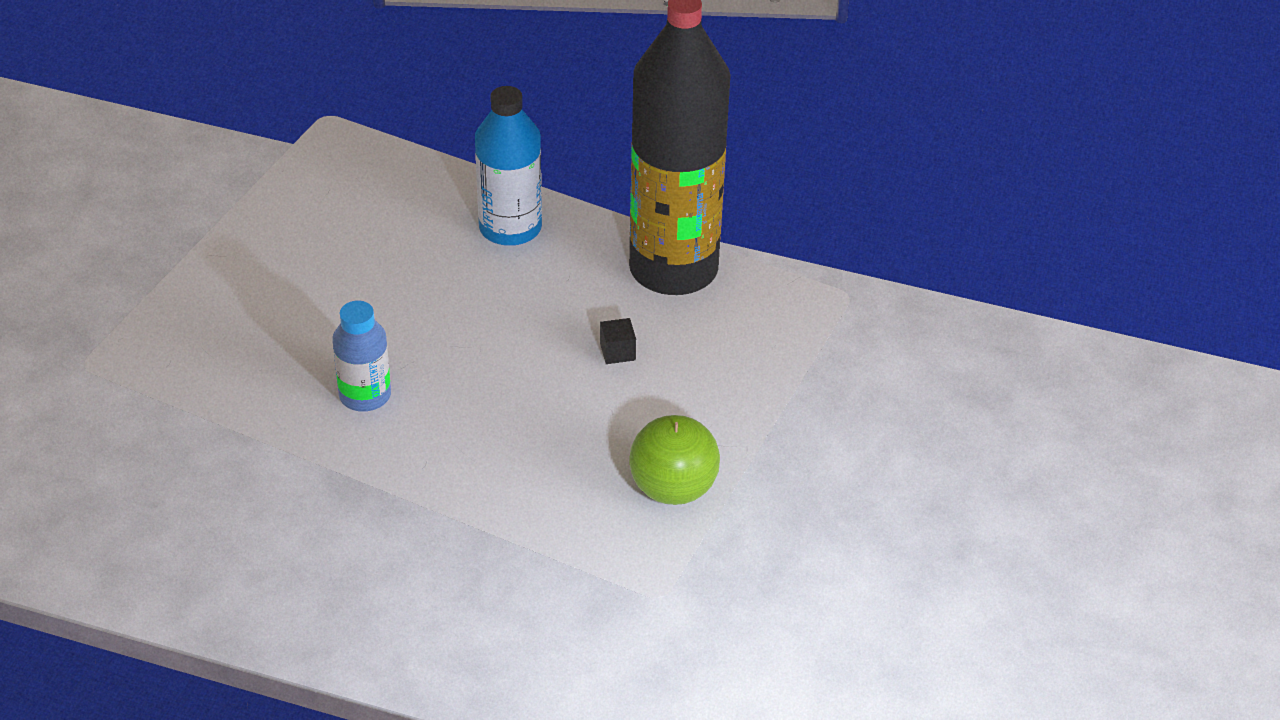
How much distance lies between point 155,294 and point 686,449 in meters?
0.569

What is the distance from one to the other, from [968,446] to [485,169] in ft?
1.739

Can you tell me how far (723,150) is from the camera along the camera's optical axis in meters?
1.970

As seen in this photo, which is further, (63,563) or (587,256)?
(587,256)

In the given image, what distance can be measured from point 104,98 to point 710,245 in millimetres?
1941

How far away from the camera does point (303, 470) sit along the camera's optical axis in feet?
6.213

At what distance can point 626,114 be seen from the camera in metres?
3.669

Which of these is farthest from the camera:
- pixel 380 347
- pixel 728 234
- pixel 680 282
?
pixel 728 234

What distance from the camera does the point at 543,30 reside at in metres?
3.834

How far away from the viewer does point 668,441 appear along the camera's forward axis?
182.9 cm

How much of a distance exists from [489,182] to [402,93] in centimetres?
168.8

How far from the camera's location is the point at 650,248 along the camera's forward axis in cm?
202.9

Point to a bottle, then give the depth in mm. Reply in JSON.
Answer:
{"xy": [361, 358], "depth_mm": 1897}

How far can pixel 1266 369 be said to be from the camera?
2.007 metres

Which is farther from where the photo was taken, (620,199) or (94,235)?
(620,199)

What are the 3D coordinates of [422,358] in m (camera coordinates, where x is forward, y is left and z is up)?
(1.995, 0.203, 0.001)

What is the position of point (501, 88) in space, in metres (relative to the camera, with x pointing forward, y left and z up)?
(2.022, 0.131, 0.257)

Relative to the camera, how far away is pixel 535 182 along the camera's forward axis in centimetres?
206.9
